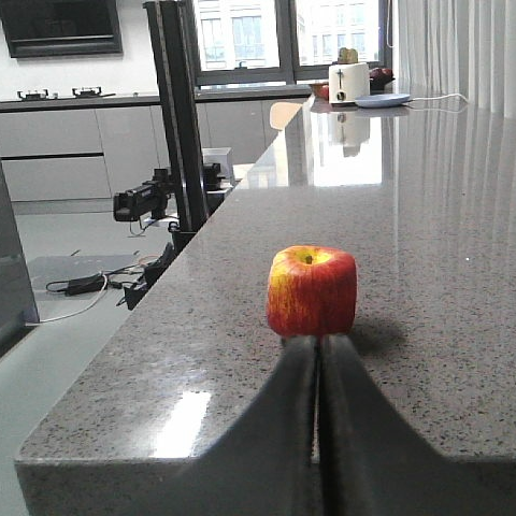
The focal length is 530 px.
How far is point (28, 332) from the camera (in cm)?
232.9
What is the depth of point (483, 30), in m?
1.661
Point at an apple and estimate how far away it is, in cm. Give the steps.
Pixel: (311, 291)
Edge pixels: (268, 291), (357, 291)
Size in the image = 357 − 268 = 89 px
True size ≈ 6.1 cm
Depth = focal length × true size ÷ size in the image = 530 × 6.1 ÷ 89 = 36.3 cm
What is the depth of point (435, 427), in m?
0.289
